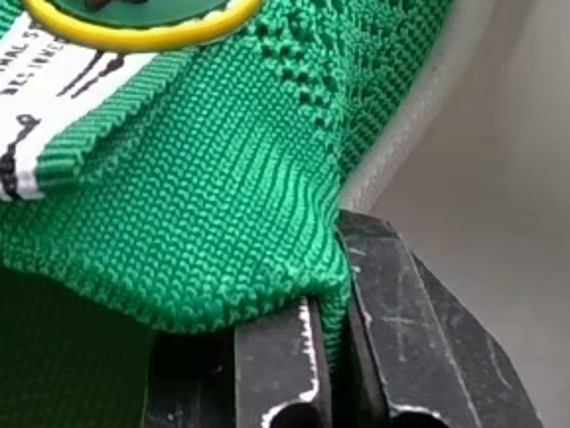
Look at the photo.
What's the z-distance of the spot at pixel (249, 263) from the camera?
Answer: 6.4 centimetres
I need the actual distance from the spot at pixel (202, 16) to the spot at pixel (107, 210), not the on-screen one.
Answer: 2.4 centimetres
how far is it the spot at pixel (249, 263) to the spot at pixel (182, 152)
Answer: 1.4 centimetres
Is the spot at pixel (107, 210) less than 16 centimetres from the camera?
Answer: Yes
